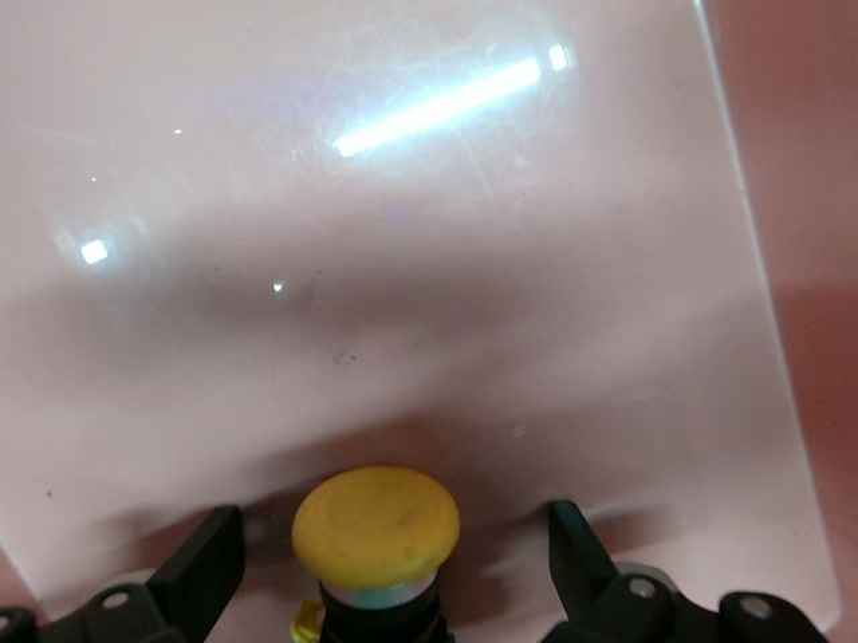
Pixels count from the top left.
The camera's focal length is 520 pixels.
Operator: Give the horizontal offset in the image from the fingertips to the button located at (377,529). I need it in inches.
Robot: It's 0.1 inches left.
